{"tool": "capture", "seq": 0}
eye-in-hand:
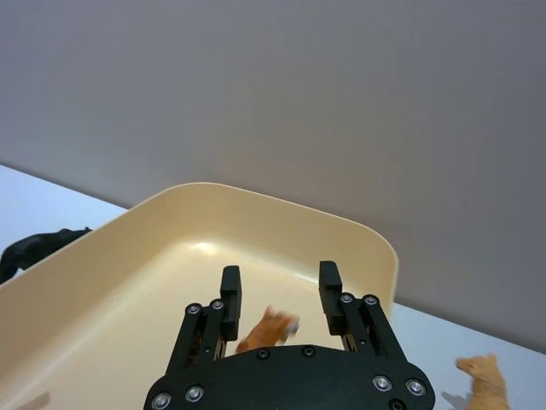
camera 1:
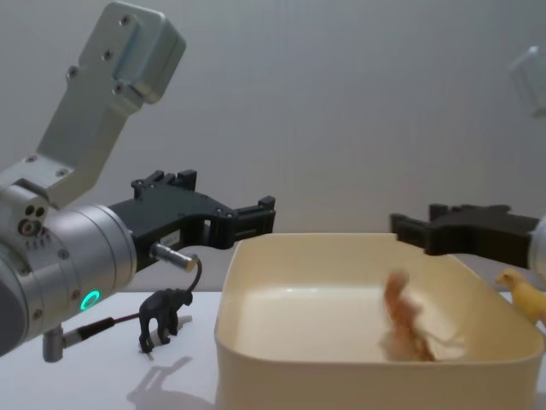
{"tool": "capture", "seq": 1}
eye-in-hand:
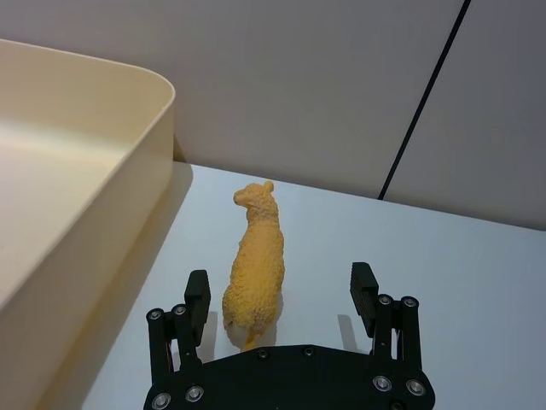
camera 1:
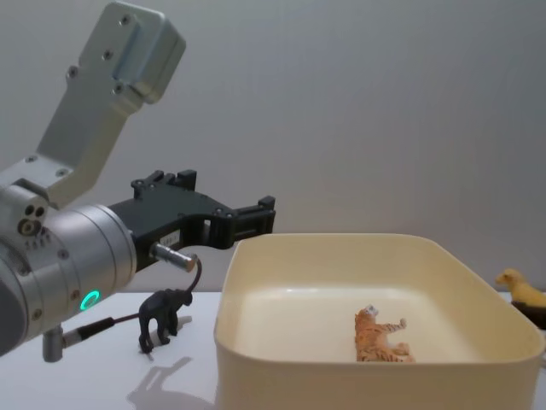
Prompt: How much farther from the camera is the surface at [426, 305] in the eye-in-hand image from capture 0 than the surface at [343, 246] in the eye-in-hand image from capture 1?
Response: 8.1 cm.

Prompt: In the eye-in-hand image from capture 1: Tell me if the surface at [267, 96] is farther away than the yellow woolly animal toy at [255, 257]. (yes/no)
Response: Yes.

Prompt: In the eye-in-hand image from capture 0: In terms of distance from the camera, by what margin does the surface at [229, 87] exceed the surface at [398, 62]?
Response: About 7.2 cm.

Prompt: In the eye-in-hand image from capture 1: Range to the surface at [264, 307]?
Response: About 16.2 cm.

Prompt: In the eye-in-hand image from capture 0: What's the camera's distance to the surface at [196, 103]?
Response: About 37.0 cm.

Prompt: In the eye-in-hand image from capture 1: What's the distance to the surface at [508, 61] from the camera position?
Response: About 25.1 cm.

